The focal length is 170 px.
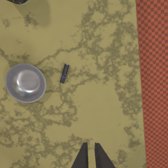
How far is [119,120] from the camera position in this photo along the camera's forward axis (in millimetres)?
417

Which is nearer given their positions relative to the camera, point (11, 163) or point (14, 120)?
point (14, 120)

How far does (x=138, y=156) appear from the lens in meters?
0.45

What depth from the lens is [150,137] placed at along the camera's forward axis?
1.35m

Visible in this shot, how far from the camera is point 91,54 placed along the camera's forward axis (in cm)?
37.0

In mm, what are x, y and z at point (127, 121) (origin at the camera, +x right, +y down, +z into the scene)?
(105, 92, 419)

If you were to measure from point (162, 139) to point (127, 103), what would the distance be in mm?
1146

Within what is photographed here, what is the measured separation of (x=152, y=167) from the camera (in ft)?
4.70

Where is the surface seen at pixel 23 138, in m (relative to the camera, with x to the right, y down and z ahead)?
(-0.156, 0.140, 0.429)

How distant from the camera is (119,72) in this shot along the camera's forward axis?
382 mm

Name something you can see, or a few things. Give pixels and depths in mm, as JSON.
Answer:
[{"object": "bowl", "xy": [25, 82], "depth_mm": 382}, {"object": "battery", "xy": [64, 73], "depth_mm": 370}]

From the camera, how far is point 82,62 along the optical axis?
374 mm

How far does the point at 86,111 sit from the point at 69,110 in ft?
0.13

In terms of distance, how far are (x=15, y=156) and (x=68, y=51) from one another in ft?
1.02

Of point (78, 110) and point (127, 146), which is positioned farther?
point (127, 146)

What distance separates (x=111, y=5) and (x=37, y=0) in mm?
148

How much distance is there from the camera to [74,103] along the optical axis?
0.40m

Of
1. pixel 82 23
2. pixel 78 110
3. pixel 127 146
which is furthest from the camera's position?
pixel 127 146
